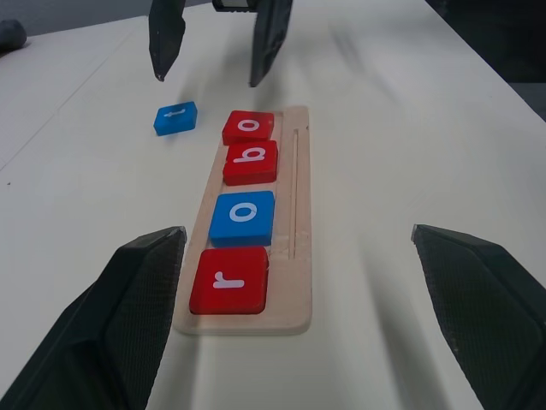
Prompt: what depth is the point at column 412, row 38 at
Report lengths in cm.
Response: 30.4 cm

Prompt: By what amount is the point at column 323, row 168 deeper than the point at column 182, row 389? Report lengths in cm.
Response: 7.5 cm

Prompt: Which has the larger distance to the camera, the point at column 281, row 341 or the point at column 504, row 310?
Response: the point at column 281, row 341

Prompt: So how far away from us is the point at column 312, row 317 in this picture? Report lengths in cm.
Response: 13.0 cm

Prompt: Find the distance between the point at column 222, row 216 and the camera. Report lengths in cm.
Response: 16.2 cm

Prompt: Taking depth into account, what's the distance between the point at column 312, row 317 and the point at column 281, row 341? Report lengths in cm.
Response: 1.5 cm

